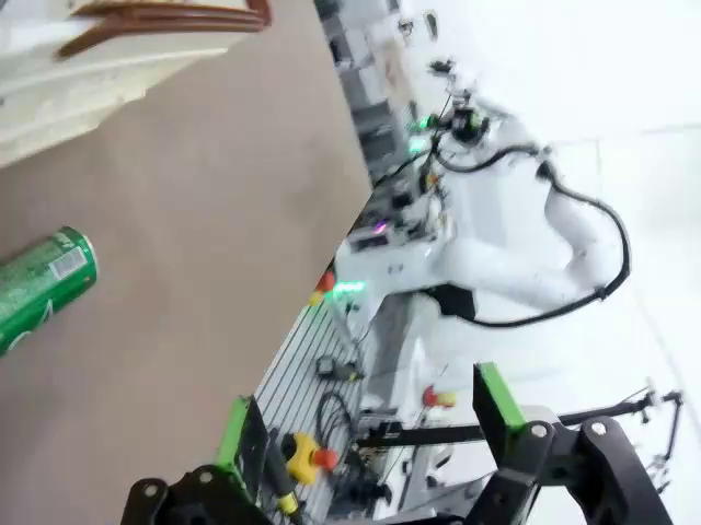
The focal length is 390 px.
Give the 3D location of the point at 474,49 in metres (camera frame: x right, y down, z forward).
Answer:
(1.249, -2.499, 3.600)

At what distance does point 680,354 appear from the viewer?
100.22 inches

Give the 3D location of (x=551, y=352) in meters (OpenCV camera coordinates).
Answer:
(1.755, 0.631, 3.262)

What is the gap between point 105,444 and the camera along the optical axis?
258 mm

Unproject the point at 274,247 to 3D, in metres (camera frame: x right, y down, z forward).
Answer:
(-0.121, -0.051, 0.562)

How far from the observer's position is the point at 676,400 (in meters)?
0.797

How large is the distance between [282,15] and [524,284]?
2.567 feet

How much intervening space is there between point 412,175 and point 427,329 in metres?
2.061

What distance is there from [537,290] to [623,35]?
420.1 cm

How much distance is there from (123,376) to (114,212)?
144mm

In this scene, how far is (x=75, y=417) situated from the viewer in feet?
0.776

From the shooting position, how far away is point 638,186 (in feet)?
12.752

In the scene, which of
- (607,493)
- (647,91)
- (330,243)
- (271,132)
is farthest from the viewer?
(647,91)

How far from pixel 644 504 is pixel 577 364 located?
3.543 metres

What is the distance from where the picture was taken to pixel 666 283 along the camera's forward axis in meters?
3.263

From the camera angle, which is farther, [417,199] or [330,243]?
[417,199]

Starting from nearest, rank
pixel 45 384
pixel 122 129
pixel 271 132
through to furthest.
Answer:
pixel 45 384 → pixel 122 129 → pixel 271 132

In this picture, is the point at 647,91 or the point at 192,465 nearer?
the point at 192,465

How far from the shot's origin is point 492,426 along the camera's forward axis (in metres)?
0.110

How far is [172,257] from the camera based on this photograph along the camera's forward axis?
370 millimetres

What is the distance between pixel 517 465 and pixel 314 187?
67.9 cm

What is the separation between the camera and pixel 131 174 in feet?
1.056

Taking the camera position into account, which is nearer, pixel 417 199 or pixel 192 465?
pixel 192 465
